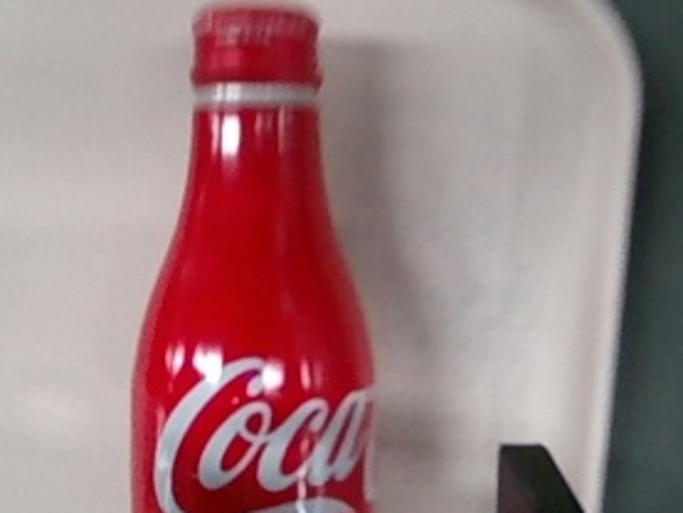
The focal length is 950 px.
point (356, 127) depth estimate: 9 in
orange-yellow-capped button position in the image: Orange-yellow-capped button not found
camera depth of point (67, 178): 10 in
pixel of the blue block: No blue block in this image
